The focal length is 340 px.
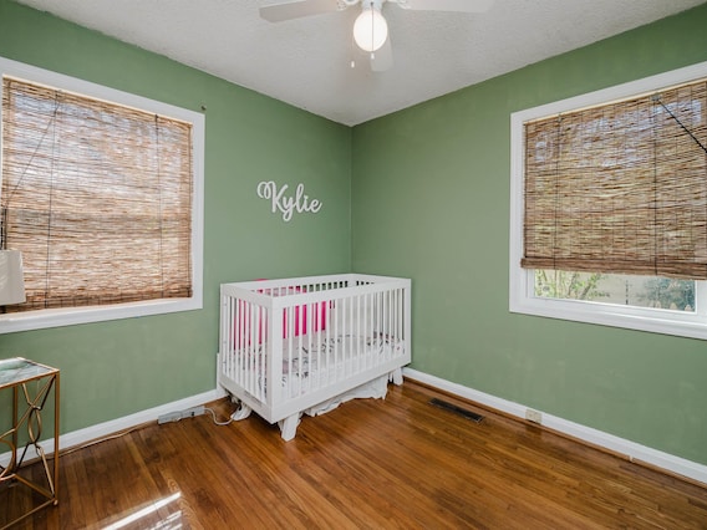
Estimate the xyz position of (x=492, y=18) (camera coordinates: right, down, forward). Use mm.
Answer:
(764, -1354, 1815)

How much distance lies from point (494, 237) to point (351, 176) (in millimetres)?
1696

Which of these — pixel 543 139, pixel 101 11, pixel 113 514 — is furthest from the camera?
pixel 543 139

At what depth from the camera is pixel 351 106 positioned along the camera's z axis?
9.93ft

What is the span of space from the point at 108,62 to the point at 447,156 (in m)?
2.37

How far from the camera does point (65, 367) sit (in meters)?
2.01

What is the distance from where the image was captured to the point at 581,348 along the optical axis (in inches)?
82.1

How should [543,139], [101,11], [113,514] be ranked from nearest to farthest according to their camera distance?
1. [113,514]
2. [101,11]
3. [543,139]

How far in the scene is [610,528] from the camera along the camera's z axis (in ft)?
4.68

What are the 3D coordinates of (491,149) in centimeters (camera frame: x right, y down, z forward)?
(104, -86, 248)

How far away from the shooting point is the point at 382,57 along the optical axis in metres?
1.68

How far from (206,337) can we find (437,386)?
6.18ft

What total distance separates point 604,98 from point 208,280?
9.46ft

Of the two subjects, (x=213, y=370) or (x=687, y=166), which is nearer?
(x=687, y=166)

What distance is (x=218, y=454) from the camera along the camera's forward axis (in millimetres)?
1958

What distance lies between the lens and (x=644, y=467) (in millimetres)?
1818

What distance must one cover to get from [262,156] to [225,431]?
2.07m

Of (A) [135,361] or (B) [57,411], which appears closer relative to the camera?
(B) [57,411]

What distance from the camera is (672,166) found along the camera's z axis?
5.81ft

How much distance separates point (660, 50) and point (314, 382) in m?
2.81

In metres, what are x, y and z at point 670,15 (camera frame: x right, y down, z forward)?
(1.71, -1.35, 1.75)

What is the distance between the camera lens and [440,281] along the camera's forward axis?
2821 mm

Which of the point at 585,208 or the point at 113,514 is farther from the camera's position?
the point at 585,208
